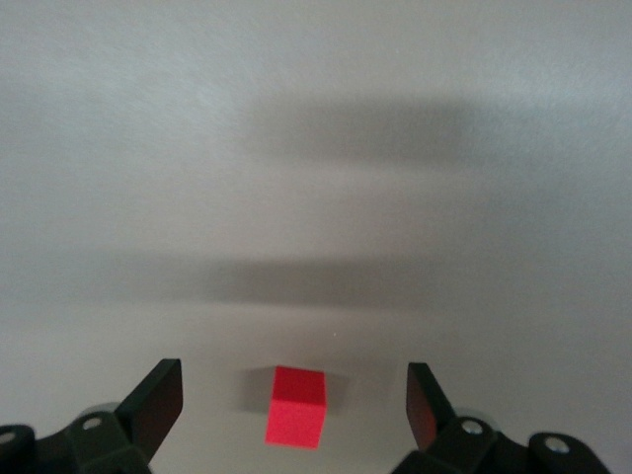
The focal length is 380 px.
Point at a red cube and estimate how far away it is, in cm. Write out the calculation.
Pixel: (297, 412)
Endpoints: (271, 404), (325, 411)
Span in pixels = √((325 − 271)² + (411 − 404)²) = 54 px
Actual span ≈ 3.4 cm
Distance = focal length × actual span / span in pixels = 380 × 3.4 / 54 = 23.9 cm
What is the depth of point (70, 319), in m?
0.243
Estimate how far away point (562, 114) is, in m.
0.210
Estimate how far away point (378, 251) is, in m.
0.236
